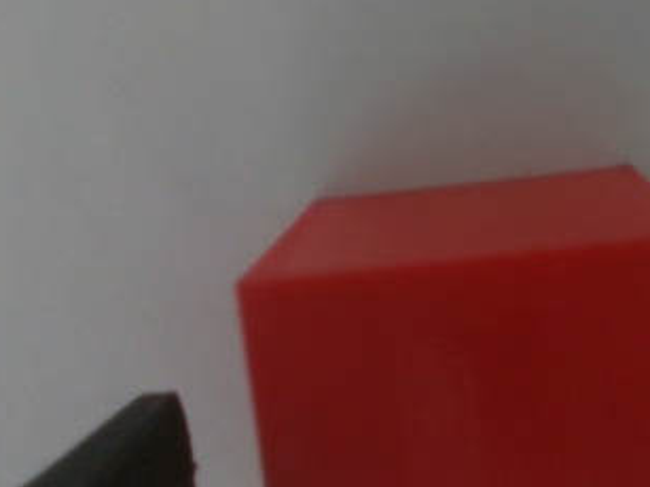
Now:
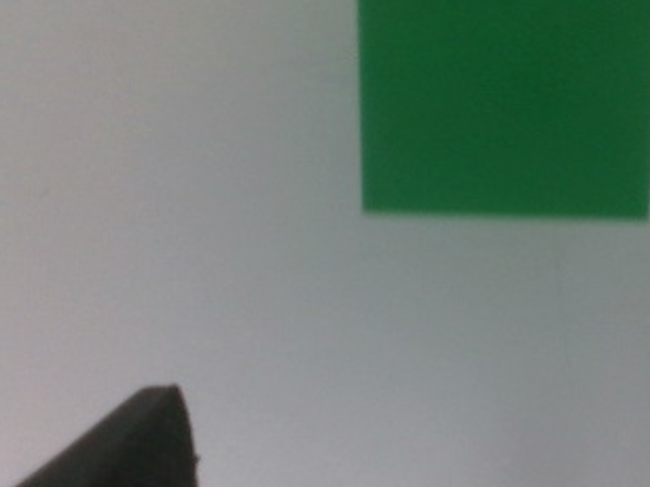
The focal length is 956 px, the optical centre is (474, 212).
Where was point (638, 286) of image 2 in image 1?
out of view
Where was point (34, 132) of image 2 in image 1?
out of view
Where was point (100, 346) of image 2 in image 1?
out of view
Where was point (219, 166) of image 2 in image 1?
out of view
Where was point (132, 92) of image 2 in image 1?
out of view
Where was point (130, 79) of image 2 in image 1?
out of view
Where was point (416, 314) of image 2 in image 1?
out of view
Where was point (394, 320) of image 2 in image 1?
out of view
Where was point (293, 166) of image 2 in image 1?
out of view
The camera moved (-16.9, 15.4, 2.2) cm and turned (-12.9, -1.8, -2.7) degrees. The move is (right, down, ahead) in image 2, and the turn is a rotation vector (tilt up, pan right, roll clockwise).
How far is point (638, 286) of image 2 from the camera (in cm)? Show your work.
Match in image 1: out of view, so can't triangulate
Depth by eye ~ 22.2 cm
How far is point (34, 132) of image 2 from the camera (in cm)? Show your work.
Match in image 1: out of view, so can't triangulate
Depth by eye ~ 21.2 cm
